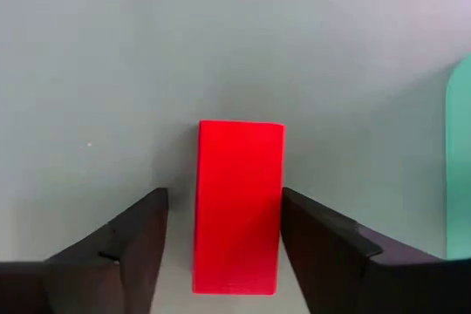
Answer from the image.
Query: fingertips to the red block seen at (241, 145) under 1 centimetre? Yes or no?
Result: no
